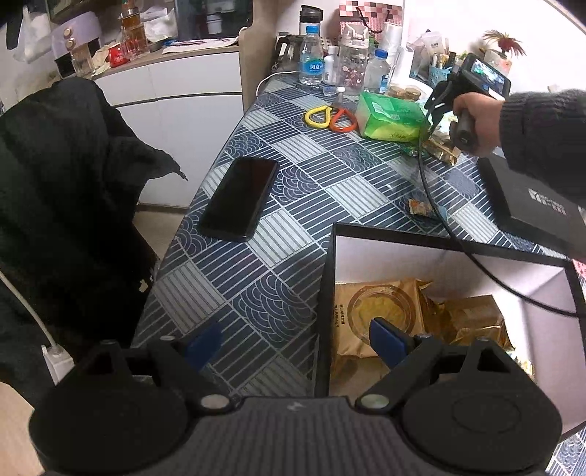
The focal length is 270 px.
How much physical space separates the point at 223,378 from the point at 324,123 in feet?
1.591

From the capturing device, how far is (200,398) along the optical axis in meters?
0.062

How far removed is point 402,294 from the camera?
22.5 centimetres

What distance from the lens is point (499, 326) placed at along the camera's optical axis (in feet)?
0.710

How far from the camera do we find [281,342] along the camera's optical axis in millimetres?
280

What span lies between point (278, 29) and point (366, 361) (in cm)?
114.0

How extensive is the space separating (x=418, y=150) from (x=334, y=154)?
0.510 feet

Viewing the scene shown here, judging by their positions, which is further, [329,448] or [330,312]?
[330,312]

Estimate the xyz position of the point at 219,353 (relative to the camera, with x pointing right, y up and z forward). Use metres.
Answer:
(-0.079, -0.103, 0.271)

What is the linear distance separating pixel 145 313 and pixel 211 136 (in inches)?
30.06

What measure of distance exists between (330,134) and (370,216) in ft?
0.711

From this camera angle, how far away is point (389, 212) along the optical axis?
385 mm

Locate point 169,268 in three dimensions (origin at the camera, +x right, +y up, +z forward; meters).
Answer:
(-0.161, -0.015, 0.326)

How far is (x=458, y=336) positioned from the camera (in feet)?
0.742

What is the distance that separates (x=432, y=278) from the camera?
0.252 metres

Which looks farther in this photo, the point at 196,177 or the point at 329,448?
the point at 196,177

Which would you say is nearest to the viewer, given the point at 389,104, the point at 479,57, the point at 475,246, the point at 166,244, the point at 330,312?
the point at 330,312

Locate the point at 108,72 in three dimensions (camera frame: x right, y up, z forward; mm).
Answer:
(-655, 652, 627)

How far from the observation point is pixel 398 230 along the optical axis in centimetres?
22.1

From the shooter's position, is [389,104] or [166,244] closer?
[389,104]

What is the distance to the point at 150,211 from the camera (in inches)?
51.98

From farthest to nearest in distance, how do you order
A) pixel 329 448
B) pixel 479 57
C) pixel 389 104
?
pixel 389 104 > pixel 479 57 > pixel 329 448

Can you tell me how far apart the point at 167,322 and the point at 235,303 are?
0.277 ft
